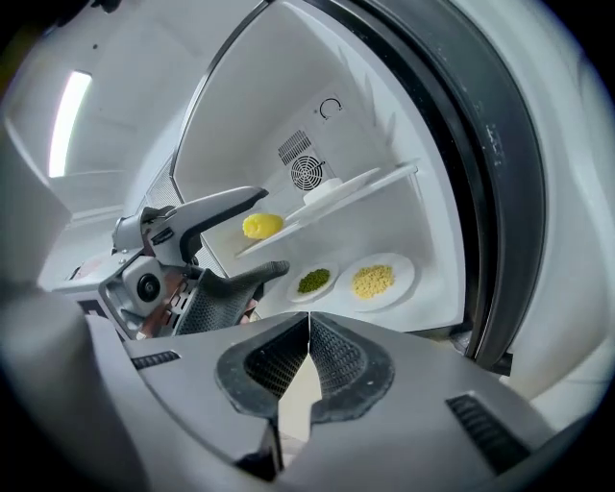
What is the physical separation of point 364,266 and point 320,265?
0.144 meters

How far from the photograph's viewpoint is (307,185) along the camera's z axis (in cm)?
32.4

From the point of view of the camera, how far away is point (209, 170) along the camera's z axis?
28.2cm

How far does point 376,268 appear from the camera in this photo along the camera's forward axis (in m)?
0.261

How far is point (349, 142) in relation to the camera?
249 mm

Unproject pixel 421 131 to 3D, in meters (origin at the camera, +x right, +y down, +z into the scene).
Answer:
(0.073, -0.073, 0.066)

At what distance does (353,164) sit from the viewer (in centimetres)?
26.7

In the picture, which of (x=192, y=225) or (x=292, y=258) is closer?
(x=192, y=225)

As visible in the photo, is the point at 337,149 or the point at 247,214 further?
the point at 247,214

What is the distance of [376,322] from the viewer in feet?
0.592

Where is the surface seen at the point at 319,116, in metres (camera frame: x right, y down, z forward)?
(0.020, -0.263, 0.245)

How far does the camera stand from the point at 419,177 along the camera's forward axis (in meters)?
0.110

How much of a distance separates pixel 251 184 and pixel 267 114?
20.2 cm

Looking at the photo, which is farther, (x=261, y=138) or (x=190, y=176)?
(x=261, y=138)

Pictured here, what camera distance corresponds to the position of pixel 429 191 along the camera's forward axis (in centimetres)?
10.3

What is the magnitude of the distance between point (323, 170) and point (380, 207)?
0.144 metres

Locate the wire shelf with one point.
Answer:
(384, 178)

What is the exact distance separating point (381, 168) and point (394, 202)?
0.071m
